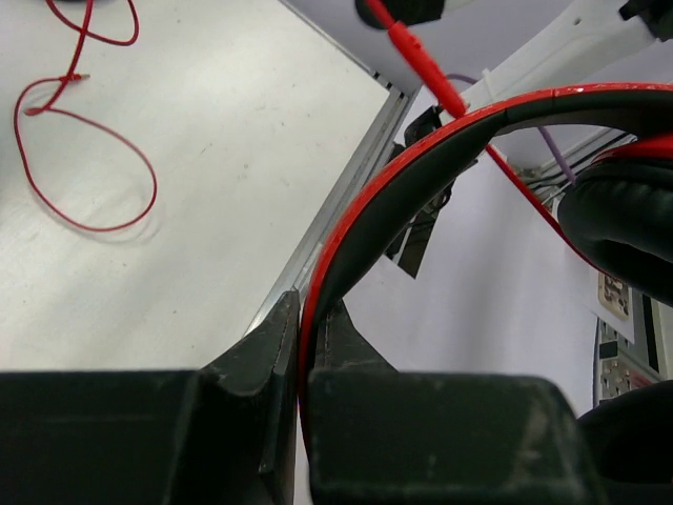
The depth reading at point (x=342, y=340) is 9.8cm.
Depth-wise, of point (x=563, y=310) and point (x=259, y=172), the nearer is point (x=259, y=172).
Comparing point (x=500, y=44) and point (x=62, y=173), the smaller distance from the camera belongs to point (x=62, y=173).
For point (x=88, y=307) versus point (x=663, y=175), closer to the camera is point (x=663, y=175).
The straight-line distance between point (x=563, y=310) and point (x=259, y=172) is 56.8cm.
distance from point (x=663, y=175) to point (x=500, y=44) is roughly 68.3cm
